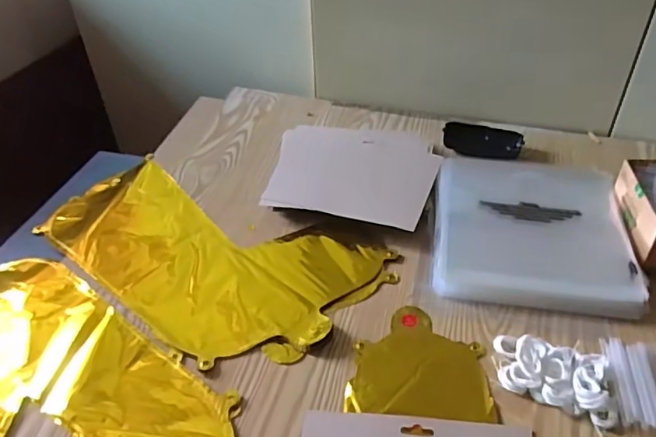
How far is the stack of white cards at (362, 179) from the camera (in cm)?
72.1
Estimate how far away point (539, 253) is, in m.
0.63
